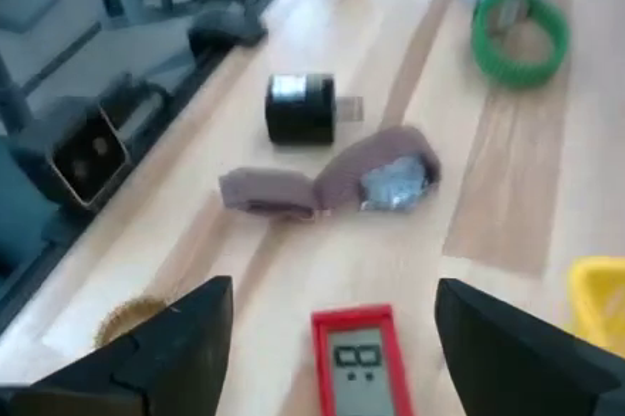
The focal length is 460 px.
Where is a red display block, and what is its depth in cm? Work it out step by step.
Position in the image: (355, 384)
Endpoints: (319, 393), (407, 384)
Span in pixels = √((407 − 319)² + (393 − 384)²) = 88 px
Real span ≈ 3.3 cm
Distance = focal length × real span / span in pixels = 460 × 3.3 / 88 = 17.2 cm
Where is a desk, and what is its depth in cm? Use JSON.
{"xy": [519, 203], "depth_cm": 23.3}
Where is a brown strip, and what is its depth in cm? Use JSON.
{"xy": [325, 185], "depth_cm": 24.0}
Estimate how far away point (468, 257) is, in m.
0.22
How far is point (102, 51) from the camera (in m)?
1.79
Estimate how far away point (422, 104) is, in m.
0.29
